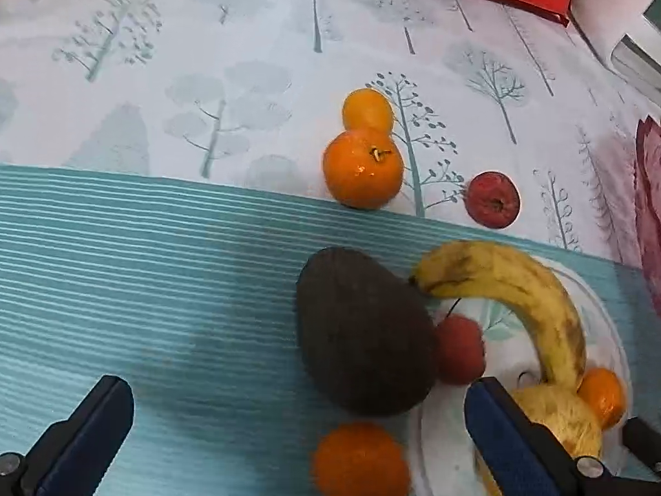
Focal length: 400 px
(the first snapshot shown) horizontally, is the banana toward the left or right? right
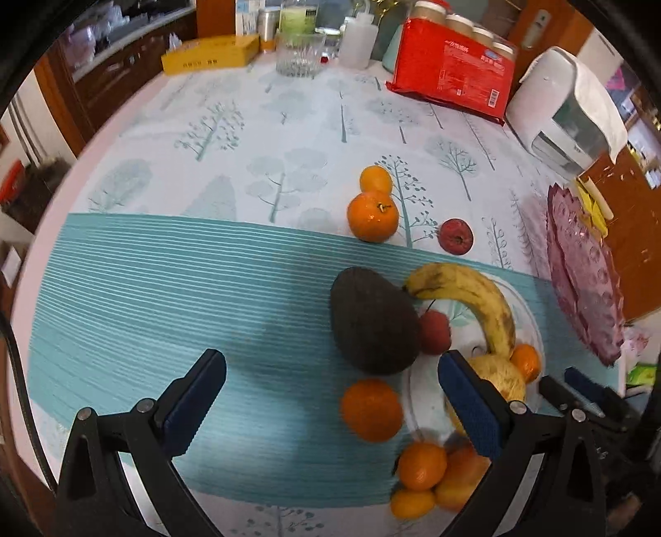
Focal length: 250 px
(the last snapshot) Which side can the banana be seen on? right
